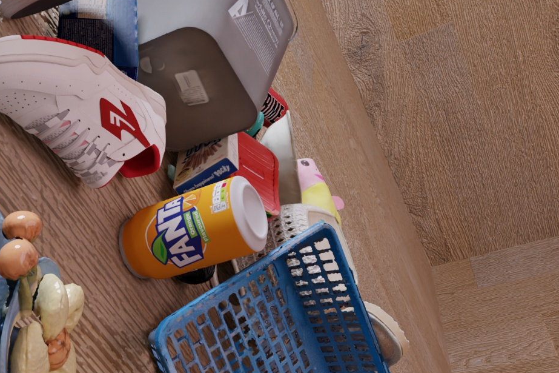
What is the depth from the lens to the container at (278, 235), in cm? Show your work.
Edges: (231, 262), (357, 273)
True size across the line of sight ≈ 18.6 cm
Size in pixels = √((357 - 231)² + (273 - 262)²) = 126 px
Focal length ≈ 560 px
Distance from the camera = focal length · true size / size in pixels = 560 · 18.6 / 126 = 82.7 cm
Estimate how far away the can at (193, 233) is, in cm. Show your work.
Edges: (121, 255), (264, 207)
True size across the line of sight ≈ 15.6 cm
Size in pixels = √((264 - 121)² + (255 - 207)²) = 151 px
Distance from the camera = focal length · true size / size in pixels = 560 · 15.6 / 151 = 57.9 cm
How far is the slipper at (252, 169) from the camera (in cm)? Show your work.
Edges: (239, 132), (276, 215)
True size across the line of sight ≈ 12.4 cm
Size in pixels = √((276 - 239)² + (215 - 132)²) = 91 px
Distance from the camera = focal length · true size / size in pixels = 560 · 12.4 / 91 = 76.3 cm
